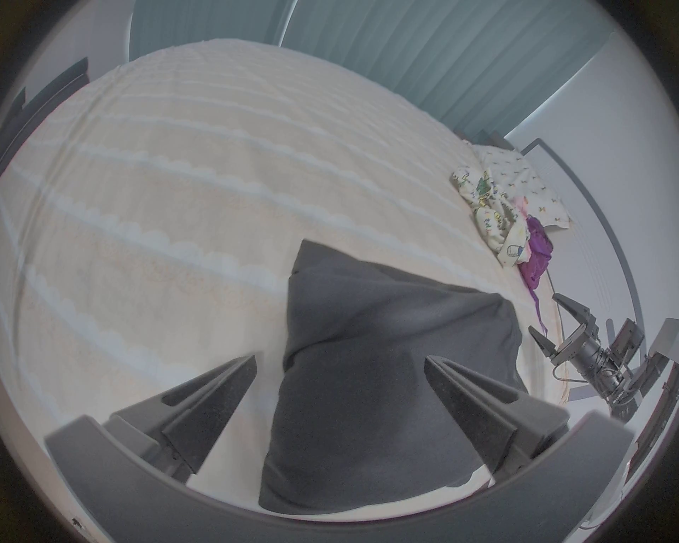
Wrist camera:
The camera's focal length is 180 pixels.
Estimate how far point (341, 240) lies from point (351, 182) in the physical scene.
0.087 m.
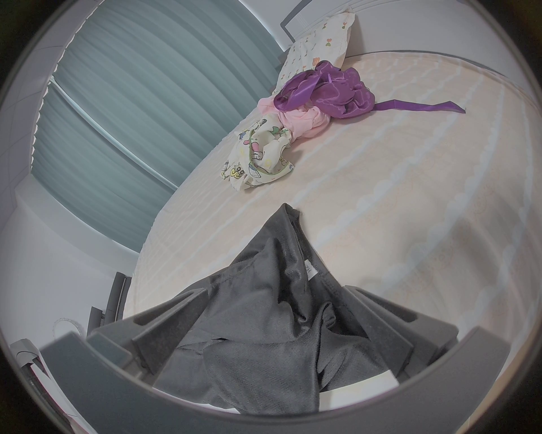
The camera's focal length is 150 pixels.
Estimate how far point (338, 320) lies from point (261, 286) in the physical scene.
0.082 m.
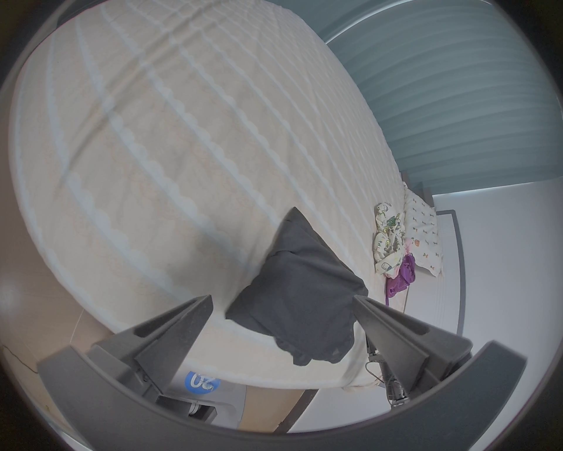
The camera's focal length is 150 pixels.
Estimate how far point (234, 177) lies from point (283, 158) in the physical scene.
0.100 m.
